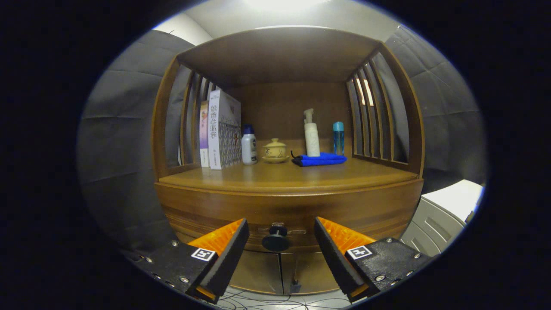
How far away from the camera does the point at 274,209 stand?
0.633 ft

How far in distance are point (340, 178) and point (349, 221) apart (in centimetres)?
8.5

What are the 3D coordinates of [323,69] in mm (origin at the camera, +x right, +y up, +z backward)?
(157, 367, -373)

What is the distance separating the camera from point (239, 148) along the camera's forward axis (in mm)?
474

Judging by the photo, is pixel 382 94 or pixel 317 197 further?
pixel 382 94

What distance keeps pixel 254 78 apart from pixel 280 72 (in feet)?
0.337

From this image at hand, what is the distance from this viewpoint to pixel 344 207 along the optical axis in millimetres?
183

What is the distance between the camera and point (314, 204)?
0.187 m

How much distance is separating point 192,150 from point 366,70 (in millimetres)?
593

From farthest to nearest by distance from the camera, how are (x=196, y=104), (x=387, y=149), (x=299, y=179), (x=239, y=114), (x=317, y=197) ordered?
(x=239, y=114)
(x=196, y=104)
(x=387, y=149)
(x=299, y=179)
(x=317, y=197)

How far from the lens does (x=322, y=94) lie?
0.492 m

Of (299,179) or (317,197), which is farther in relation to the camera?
(299,179)

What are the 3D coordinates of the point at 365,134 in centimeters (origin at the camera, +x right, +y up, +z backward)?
(28.4, 9.7, -39.6)

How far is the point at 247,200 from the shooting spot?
19.6 cm

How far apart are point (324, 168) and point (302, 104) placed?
331 millimetres

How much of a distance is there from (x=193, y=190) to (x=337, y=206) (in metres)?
0.234

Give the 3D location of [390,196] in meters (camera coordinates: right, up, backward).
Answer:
(0.189, -0.070, -0.175)

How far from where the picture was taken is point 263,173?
0.293m

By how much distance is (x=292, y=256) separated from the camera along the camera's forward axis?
0.189m

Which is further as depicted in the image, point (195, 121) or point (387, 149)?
point (195, 121)

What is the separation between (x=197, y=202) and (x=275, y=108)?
1.517 feet

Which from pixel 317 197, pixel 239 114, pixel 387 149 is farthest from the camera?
pixel 239 114

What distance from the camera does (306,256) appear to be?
0.186 meters
